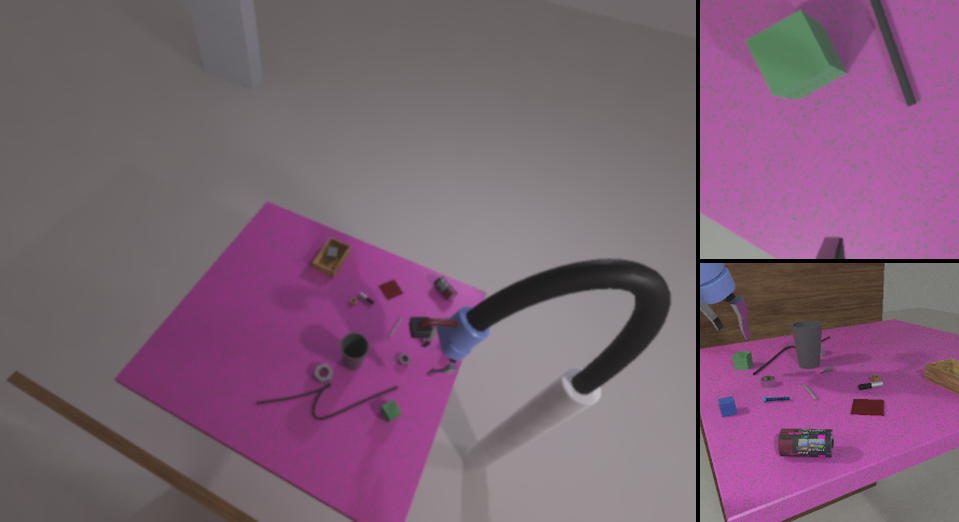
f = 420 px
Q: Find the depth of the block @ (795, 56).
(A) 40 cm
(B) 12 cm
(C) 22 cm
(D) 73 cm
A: (C) 22 cm
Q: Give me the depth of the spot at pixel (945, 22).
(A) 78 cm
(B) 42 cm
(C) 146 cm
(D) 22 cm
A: (D) 22 cm
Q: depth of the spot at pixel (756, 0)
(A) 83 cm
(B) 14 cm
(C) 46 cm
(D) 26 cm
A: (D) 26 cm
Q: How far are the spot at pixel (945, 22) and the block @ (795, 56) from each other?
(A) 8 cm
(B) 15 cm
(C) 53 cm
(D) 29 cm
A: (A) 8 cm
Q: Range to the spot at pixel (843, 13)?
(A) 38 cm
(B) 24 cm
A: (B) 24 cm
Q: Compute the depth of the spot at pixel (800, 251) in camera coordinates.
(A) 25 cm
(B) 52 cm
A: (A) 25 cm
